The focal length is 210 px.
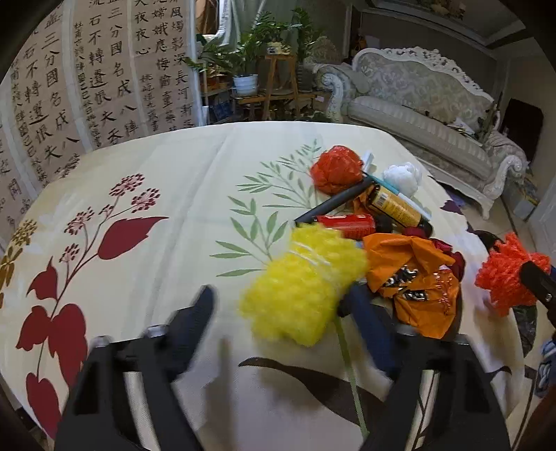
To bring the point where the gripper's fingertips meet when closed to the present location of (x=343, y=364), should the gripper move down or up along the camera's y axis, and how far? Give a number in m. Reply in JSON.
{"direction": "down", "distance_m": 0.045}

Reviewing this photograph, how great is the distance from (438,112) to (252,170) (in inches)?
83.87

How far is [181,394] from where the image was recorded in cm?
8.9

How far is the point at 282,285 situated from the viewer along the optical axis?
97 millimetres

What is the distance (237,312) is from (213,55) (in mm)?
1394

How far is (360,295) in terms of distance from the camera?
0.10 metres

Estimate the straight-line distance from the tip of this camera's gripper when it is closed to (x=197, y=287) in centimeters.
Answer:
6.1

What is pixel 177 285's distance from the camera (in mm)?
141

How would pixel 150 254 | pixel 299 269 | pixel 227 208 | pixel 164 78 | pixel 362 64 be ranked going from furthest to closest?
pixel 362 64 → pixel 164 78 → pixel 227 208 → pixel 150 254 → pixel 299 269

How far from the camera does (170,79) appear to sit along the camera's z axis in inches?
28.19

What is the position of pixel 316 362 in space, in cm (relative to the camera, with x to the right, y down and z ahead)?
(2.1, 7.7, 11.0)

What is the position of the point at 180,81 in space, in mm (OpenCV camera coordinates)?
(-497, -751, 766)

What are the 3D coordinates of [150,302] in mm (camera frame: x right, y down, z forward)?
(-95, 51, 129)

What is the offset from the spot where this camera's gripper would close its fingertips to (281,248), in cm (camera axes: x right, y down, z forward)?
(0.0, -2.3, 3.8)

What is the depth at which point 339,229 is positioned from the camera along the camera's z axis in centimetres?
15.4

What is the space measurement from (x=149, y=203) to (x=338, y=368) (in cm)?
23.5

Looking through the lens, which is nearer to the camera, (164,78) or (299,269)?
(299,269)

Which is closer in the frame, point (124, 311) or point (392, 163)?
point (124, 311)

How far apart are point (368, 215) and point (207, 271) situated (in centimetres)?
13.4

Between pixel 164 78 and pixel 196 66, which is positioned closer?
pixel 164 78

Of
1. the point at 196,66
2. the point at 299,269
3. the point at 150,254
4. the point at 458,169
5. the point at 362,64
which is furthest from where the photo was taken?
the point at 362,64

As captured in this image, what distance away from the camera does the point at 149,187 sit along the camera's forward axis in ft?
0.74

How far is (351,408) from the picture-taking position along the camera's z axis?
87 millimetres

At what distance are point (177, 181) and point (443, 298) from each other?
28.3 centimetres

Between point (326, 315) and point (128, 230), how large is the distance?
19.7 centimetres

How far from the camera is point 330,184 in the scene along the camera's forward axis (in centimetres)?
20.5

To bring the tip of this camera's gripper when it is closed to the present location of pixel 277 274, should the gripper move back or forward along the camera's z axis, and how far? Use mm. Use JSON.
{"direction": "back", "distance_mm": 28}
